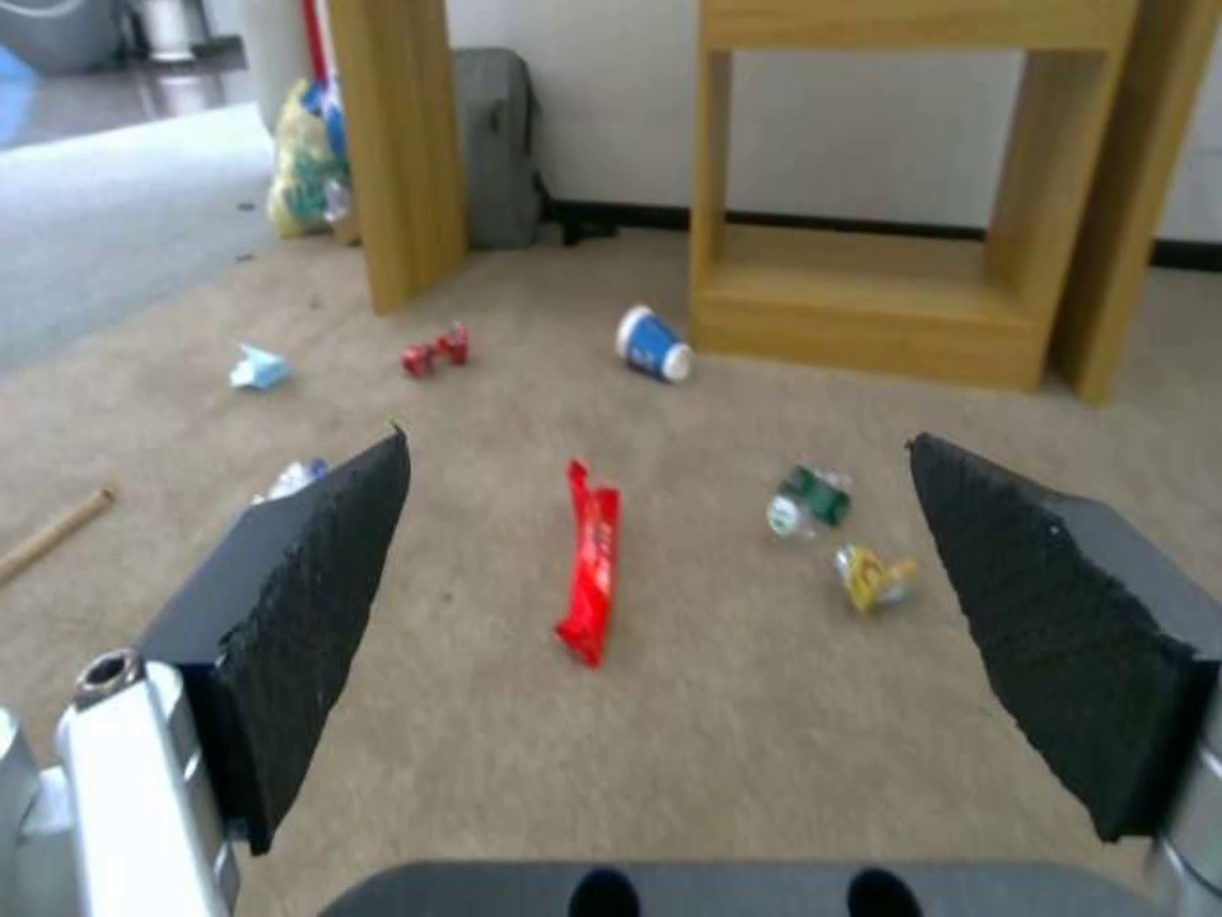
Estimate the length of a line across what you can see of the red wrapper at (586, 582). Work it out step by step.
True size ~ 18.6 cm
Opposite edges: (580, 659), (594, 489)
Size in the image = sqrt((594 - 580)**2 + (659 - 489)**2) = 171 px
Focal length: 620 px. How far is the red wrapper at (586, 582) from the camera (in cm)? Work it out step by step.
Depth = focal length * true size / size in the image = 620 * 18.6 / 171 = 67.4 cm
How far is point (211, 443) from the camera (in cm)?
95.7
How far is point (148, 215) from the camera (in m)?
1.98
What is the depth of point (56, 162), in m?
2.65
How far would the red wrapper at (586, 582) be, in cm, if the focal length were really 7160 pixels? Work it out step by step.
Depth = focal length * true size / size in the image = 7160 * 18.6 / 171 = 778.8 cm
